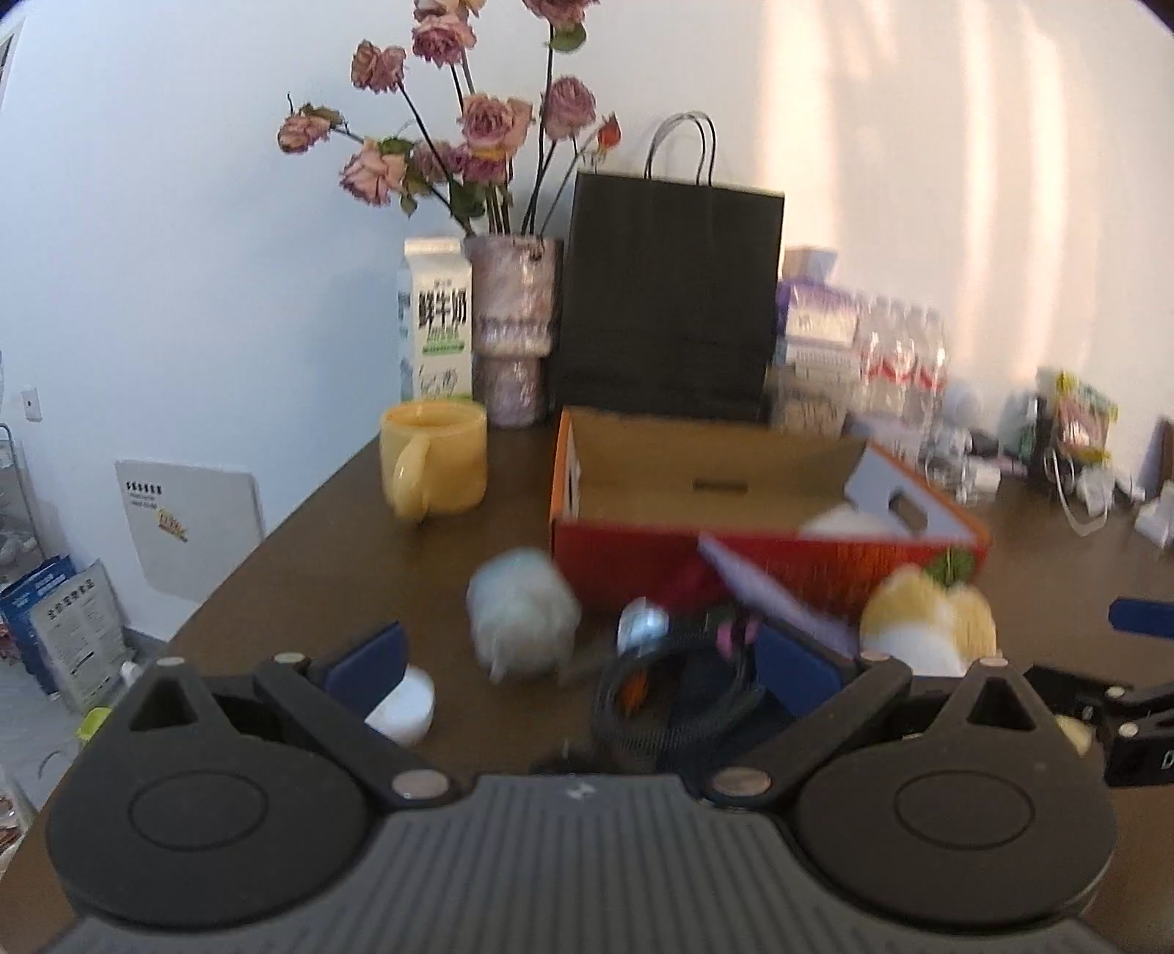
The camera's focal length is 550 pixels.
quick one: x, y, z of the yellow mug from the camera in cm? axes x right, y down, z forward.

-12.4, -3.9, 43.3

